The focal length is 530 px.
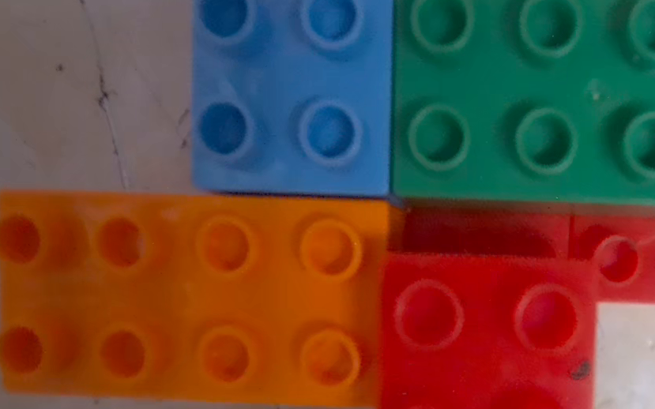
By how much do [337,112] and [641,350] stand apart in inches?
3.25

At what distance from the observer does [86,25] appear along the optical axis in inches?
5.75

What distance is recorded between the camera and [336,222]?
8.2 centimetres

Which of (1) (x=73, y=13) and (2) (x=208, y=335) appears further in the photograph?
(1) (x=73, y=13)

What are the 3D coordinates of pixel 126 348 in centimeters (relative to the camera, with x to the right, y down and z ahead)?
(-3.0, 2.2, 9.3)

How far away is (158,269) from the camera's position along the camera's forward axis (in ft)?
0.300

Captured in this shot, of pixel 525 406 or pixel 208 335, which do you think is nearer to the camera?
pixel 525 406

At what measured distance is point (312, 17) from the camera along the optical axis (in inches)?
3.43

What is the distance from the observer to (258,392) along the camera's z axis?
86 millimetres

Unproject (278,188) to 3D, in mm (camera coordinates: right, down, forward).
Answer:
(-6, -2, 88)

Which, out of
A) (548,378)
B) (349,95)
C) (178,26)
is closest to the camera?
(548,378)

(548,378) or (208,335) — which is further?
(208,335)

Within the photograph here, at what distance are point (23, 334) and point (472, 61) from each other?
81 mm

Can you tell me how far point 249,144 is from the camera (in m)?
0.086

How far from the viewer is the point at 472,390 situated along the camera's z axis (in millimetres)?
68

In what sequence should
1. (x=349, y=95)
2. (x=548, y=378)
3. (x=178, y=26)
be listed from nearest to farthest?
(x=548, y=378) < (x=349, y=95) < (x=178, y=26)

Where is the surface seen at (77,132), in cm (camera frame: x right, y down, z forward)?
(-5.4, -1.4, 14.5)

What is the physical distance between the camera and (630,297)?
0.090m

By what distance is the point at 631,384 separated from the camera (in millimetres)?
105

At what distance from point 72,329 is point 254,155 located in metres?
0.039

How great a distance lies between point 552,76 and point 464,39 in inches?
0.56
